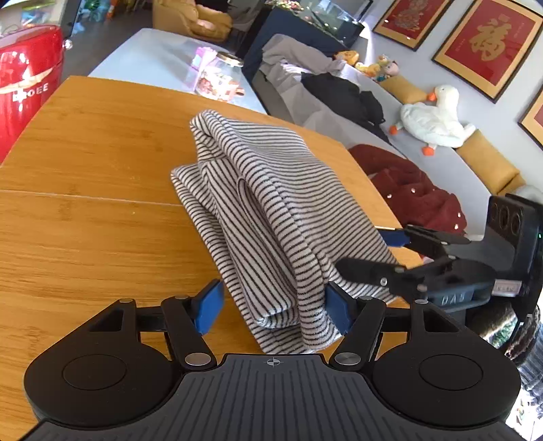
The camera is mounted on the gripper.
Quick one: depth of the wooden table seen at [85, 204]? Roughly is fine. 0.16 metres
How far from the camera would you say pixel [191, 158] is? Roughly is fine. 0.26 metres
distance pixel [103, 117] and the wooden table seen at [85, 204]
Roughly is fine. 0.14 metres
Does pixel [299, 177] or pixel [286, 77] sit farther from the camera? pixel [286, 77]
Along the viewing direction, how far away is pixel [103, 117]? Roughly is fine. 0.23 metres
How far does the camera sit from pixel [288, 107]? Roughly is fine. 1.50 metres
